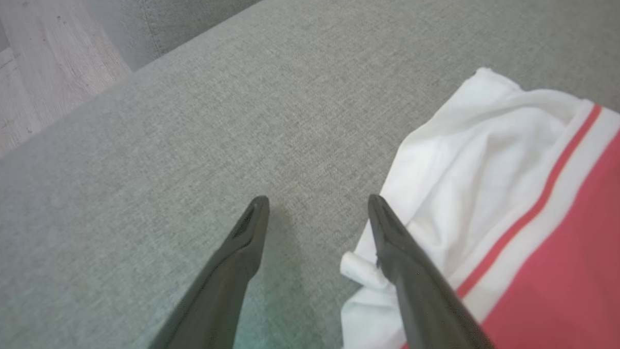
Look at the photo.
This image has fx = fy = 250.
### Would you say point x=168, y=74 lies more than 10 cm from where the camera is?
yes

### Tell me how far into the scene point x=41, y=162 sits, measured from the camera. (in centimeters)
I'd estimate 12.8 cm.

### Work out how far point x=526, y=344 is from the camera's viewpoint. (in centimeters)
Depth: 7.8 cm.

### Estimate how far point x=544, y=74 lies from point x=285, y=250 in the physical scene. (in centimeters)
Around 16.9 cm, point to point.

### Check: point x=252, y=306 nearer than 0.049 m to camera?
no

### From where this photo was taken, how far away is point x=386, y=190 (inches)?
Somewhere near 4.4 in.

